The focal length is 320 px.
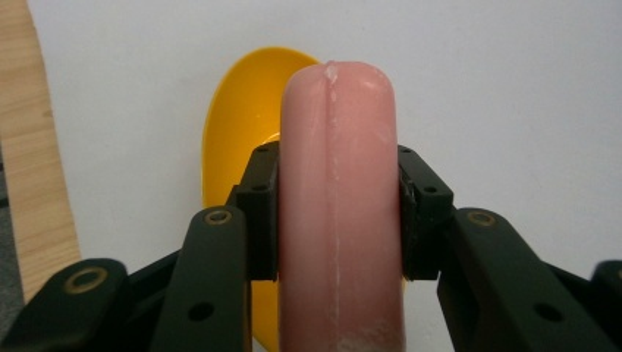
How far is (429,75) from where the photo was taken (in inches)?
7.88

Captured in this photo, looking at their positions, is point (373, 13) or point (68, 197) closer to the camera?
point (68, 197)

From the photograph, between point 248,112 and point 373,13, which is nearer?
point 248,112

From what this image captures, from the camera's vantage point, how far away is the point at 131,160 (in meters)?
0.170

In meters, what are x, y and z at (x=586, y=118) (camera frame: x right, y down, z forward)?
(0.177, -0.037, 0.201)

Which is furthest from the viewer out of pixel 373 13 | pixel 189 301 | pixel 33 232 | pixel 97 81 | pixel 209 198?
pixel 373 13

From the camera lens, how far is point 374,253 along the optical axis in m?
0.068

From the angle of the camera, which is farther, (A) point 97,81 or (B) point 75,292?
(A) point 97,81

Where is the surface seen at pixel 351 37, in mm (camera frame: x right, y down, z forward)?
(27, -88, 202)

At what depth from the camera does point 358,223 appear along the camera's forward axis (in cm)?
6.8

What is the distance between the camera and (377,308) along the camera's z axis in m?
0.066

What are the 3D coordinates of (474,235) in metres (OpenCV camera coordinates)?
(0.034, 0.012, 0.065)

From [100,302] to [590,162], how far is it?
0.828 ft

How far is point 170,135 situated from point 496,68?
0.207m

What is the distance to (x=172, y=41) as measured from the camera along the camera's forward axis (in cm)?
19.0

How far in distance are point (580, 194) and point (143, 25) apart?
28.1cm

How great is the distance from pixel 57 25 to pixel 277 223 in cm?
20.4

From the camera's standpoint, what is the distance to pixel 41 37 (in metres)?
0.184

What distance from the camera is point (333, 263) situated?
2.61 inches

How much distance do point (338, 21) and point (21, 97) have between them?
190 mm

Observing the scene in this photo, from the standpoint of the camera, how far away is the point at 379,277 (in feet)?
0.221

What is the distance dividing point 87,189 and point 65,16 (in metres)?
0.110

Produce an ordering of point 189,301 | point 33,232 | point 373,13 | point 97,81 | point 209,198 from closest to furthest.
point 189,301, point 209,198, point 33,232, point 97,81, point 373,13
